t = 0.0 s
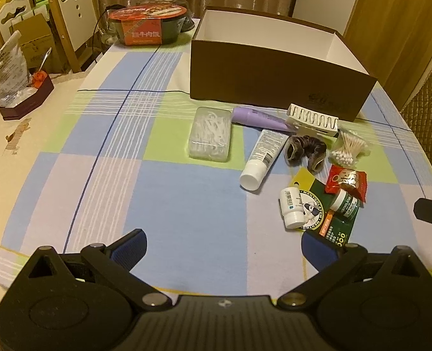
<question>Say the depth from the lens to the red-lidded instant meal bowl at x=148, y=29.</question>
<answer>48.6cm.</answer>
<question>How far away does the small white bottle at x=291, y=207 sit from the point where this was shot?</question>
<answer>27.0cm.</answer>
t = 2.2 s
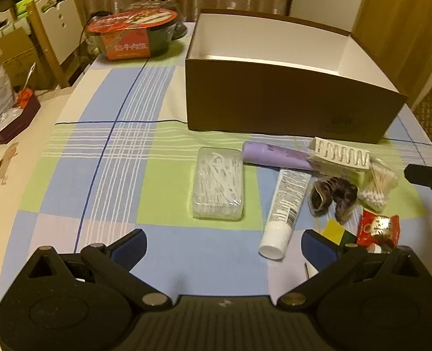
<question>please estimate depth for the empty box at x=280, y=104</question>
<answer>30.3cm.</answer>
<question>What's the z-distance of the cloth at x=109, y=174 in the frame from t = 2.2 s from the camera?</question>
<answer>29.5cm.</answer>
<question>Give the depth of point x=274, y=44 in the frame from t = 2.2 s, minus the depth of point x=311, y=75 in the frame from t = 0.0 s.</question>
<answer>9.5cm.</answer>
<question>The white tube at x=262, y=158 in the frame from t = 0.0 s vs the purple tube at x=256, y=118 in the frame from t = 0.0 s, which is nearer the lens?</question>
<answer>The white tube.</answer>
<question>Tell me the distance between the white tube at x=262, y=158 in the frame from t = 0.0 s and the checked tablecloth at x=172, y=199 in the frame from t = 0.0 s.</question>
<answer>13.0cm.</answer>
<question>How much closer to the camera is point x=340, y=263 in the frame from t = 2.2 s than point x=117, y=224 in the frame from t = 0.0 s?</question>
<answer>19.0cm.</answer>
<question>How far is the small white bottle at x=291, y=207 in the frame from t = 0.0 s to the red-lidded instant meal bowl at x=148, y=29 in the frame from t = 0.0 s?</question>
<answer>52.0cm.</answer>
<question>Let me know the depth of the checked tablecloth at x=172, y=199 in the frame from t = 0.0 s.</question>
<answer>29.3cm.</answer>
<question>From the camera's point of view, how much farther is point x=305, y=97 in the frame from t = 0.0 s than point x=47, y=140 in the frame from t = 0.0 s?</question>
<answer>6.3cm.</answer>
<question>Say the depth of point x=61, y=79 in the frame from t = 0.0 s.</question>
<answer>89.9cm.</answer>
